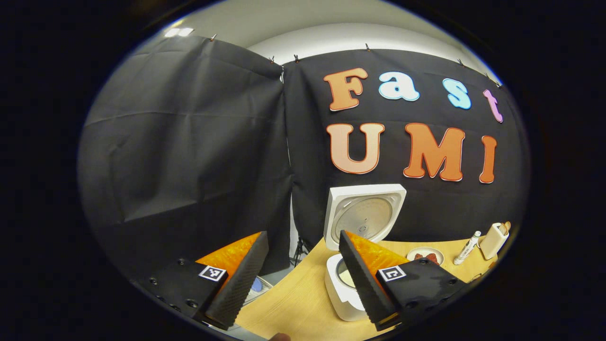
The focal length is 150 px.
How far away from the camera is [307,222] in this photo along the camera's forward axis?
1.041 metres

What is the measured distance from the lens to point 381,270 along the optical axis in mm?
64

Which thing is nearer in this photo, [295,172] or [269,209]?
[269,209]

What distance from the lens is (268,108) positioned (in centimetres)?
85.9

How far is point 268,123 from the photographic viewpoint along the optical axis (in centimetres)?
85.4

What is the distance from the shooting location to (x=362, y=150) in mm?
775

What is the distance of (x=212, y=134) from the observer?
0.559 m

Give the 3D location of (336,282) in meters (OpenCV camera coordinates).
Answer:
(0.089, 0.331, 0.284)

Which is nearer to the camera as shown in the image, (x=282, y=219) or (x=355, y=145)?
(x=355, y=145)

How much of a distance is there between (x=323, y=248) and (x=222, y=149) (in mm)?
718

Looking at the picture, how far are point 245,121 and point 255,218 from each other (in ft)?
1.908

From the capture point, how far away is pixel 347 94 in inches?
30.22

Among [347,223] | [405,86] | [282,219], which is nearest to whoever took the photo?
[347,223]

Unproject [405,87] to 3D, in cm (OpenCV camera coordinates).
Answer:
(56.4, -51.0, 55.6)

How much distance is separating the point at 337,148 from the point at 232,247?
2.722 ft

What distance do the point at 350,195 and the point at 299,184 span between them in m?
0.684

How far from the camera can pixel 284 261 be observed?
40.34 inches

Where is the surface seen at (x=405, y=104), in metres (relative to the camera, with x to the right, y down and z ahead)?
(0.545, -0.391, 0.584)

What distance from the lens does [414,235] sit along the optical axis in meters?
0.608

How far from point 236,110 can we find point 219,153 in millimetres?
271

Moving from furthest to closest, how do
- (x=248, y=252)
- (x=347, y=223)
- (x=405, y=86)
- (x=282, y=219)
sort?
(x=282, y=219), (x=405, y=86), (x=347, y=223), (x=248, y=252)

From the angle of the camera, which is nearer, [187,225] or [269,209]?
[187,225]

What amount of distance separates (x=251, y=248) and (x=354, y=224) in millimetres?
366
